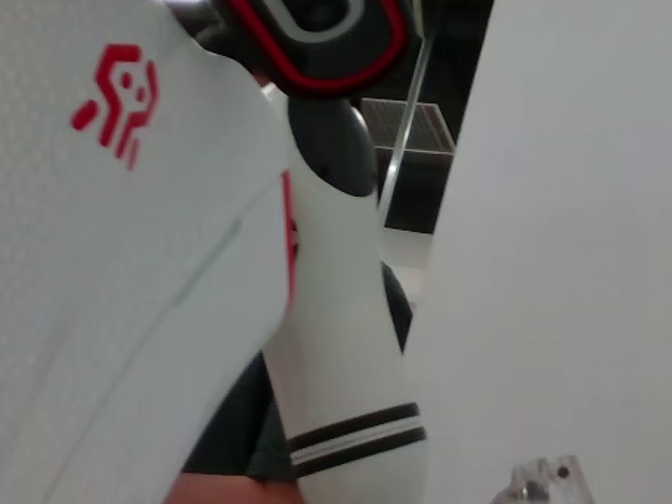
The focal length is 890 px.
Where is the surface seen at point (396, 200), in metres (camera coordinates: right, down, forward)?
(0.249, -0.213, 3.685)

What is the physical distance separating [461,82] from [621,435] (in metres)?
3.009

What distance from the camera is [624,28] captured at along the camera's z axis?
2.804ft

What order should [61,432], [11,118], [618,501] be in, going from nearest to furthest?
1. [11,118]
2. [61,432]
3. [618,501]

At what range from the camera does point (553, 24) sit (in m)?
0.877

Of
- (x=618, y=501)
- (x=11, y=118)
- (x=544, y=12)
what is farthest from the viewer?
(x=544, y=12)

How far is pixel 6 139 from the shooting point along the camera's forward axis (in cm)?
20.0

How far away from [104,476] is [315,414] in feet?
0.520

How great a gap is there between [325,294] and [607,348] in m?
0.413

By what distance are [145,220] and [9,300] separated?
0.176ft

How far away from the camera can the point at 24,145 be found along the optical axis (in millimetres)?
205

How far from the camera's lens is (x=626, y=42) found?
84.9 cm

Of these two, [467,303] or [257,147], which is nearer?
[257,147]

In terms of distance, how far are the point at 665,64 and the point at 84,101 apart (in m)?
0.724

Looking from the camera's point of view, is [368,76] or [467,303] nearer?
[368,76]

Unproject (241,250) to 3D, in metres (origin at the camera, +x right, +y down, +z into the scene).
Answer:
(-0.035, -0.001, 0.330)

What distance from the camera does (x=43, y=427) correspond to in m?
0.241

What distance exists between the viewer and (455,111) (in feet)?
11.737

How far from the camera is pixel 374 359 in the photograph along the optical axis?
431 millimetres

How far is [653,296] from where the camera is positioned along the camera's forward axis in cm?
76.2

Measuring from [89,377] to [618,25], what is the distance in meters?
0.735

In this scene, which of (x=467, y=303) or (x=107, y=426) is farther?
(x=467, y=303)

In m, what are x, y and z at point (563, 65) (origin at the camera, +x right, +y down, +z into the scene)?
(0.216, -0.176, 0.859)
